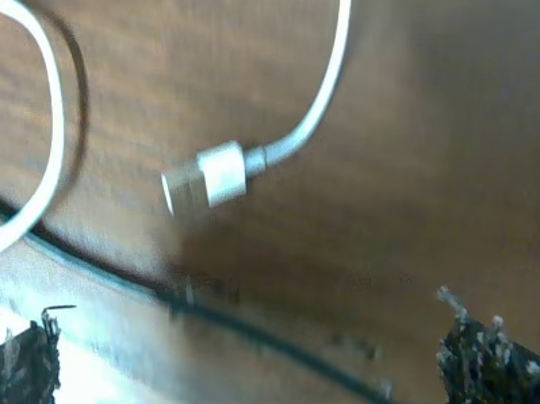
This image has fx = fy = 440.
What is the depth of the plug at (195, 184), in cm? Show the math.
True size ≈ 2.9 cm
Edges: (166, 197), (244, 163)
Size in pixels = sqrt((244 - 166)^2 + (197 - 163)^2) = 85 px
Depth = focal length * true size / size in pixels = 440 * 2.9 / 85 = 15.0 cm
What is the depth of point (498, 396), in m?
0.070
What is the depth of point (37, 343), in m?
0.090
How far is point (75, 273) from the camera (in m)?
0.144
